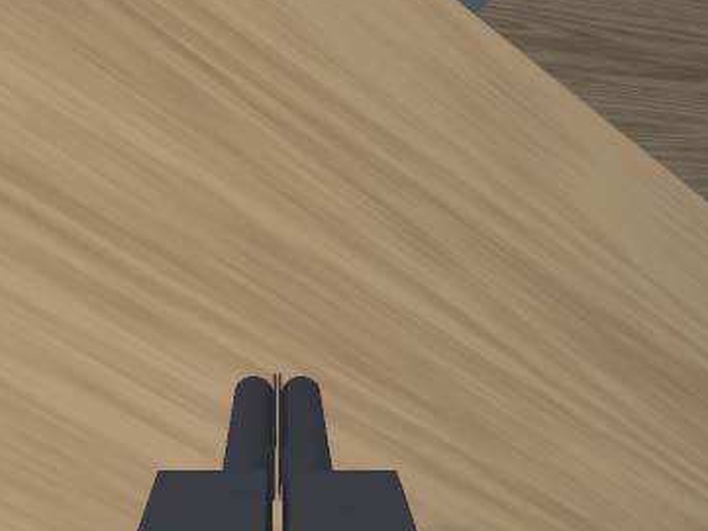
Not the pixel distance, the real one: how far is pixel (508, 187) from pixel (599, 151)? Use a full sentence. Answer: The distance of pixel (508, 187) from pixel (599, 151) is about 5.7 cm.
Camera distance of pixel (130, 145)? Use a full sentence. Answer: The z-distance from the camera to pixel (130, 145) is 20.5 cm.
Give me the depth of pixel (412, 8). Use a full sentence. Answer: The distance between the lens and pixel (412, 8) is 26.6 cm.
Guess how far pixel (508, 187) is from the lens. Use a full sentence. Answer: The range from the camera to pixel (508, 187) is 27.5 cm.
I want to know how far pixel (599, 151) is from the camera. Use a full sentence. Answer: The camera sees pixel (599, 151) at a depth of 30.0 cm.
